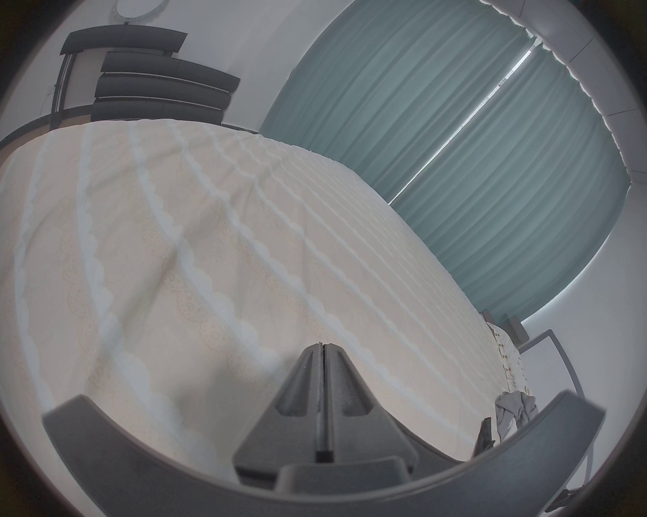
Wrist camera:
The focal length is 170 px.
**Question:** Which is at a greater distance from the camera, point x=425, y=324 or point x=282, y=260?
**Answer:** point x=425, y=324

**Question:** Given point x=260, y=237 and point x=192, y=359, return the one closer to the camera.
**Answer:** point x=192, y=359

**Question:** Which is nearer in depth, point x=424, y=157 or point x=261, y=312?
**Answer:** point x=261, y=312

